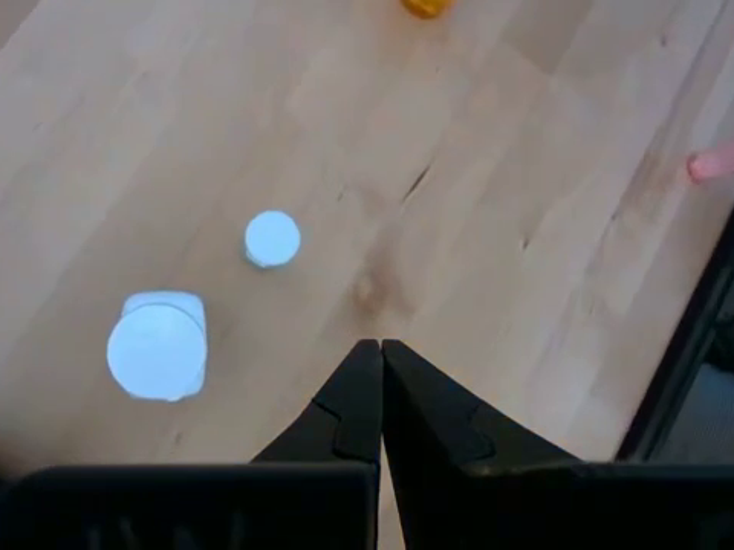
In image pixel coordinates, with x growing rightward, does the white bottle at pixel <158, 341> have a smaller x value than the white cap at pixel <272, 236>?
=> Yes.
Pushing the white bottle at pixel <158, 341> from its right side in the image, would it travel toward the edge or the middle of the photo?
=> The edge.
